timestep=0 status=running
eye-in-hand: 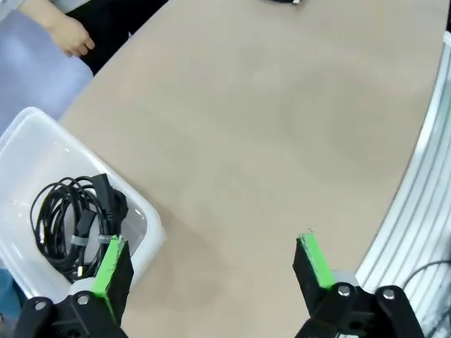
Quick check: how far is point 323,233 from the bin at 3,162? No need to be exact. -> 0.55 m
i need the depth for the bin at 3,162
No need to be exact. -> 0.42 m
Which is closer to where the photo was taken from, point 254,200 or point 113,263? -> point 113,263
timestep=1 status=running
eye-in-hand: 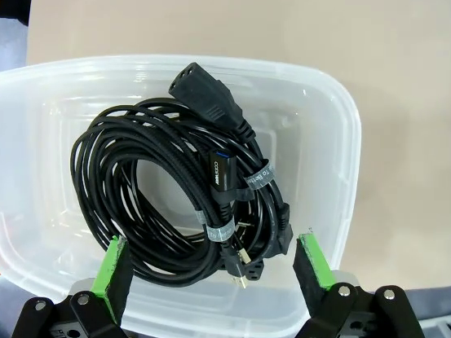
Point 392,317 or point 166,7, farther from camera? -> point 166,7
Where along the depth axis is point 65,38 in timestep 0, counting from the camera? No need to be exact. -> 0.62 m
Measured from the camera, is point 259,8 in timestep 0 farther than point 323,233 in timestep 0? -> yes
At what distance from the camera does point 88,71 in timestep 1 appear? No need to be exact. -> 0.19 m
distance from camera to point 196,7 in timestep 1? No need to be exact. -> 0.26 m
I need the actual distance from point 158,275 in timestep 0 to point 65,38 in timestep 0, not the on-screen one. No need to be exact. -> 0.61 m
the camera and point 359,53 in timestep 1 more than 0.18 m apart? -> yes
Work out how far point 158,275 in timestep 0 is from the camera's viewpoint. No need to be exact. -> 0.42 m
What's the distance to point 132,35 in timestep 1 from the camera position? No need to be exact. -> 0.28 m
